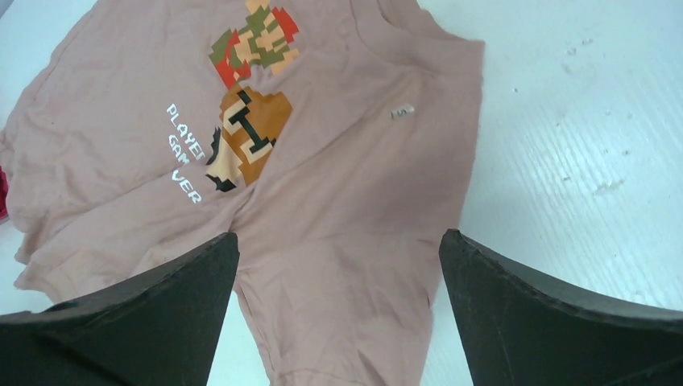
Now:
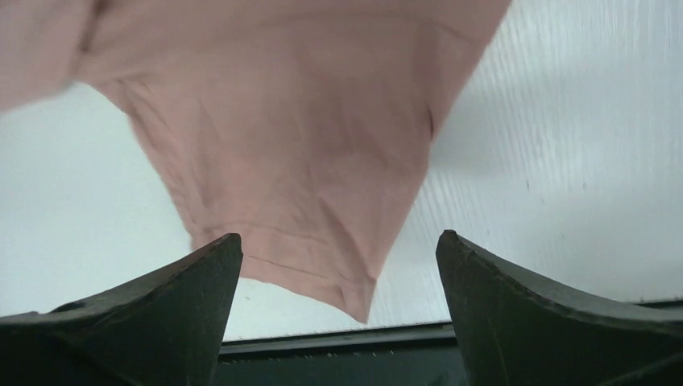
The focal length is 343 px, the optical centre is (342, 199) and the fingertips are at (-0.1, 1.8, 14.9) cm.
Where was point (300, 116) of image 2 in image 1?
[343, 293]
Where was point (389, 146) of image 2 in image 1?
[401, 311]
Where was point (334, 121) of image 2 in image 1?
[364, 295]
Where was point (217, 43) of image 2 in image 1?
[293, 249]
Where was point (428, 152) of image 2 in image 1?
[430, 315]
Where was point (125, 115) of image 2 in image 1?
[236, 294]
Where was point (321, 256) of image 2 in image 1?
out of view
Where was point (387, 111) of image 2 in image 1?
[397, 288]
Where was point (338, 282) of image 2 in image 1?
out of view
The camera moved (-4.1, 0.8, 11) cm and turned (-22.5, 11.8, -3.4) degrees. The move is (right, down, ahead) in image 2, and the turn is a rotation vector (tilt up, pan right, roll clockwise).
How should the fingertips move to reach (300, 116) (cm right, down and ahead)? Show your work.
In image 1: (343, 293)
Lens distortion: small
With the camera's turn undone = (343, 293) rotated by (22.5, -11.8, 3.4) degrees = (270, 154)
Disparity in y = 154 - 116 = 38 px
Pixels from centre = 154 - 199 = -45 px
Depth = (focal length * move down - pixels from centre * move ahead) / disparity = (343 * 0.8 - (-45) * 11) / 38 = (274.4 - (-495)) / 38 = 769.4 / 38 = 20.2 cm
Right of the camera = (x - centre x) * depth / focal length = (300 - 342) * 20.2 / 343 = -2.5 cm
Down from the camera = (y - centre y) * depth / focal length = (116 - 199) * 20.2 / 343 = -4.9 cm
From the fingertips = (right, down, depth) - fingertips = (-2.5, -4.9, 20.2) - (-0.1, 1.8, 14.9) = (-2.4, -6.7, 5.3) cm
Is that point where the fingertips would close? no
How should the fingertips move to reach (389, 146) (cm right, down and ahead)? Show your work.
In image 1: (401, 311)
Lens distortion: small
With the camera's turn undone = (401, 311) rotated by (22.5, -11.8, 3.4) degrees = (325, 173)
Disparity in x = 325 - 389 = -64 px
Pixels from centre = 325 - 342 = -17 px
Depth = (focal length * move right - pixels from centre * move ahead) / disparity = (343 * (-4.1) - (-17) * 11) / (-64) = (-1406.3 - (-187)) / (-64) = -1219.3 / (-64) = 19.1 cm
Right of the camera = (x - centre x) * depth / focal length = (389 - 342) * 19.1 / 343 = 2.6 cm
Down from the camera = (y - centre y) * depth / focal length = (146 - 199) * 19.1 / 343 = -3.0 cm
From the fingertips = (right, down, depth) - fingertips = (2.6, -3.0, 19.1) - (-0.1, 1.8, 14.9) = (2.7, -4.8, 4.2) cm
Is that point where the fingertips would close? no
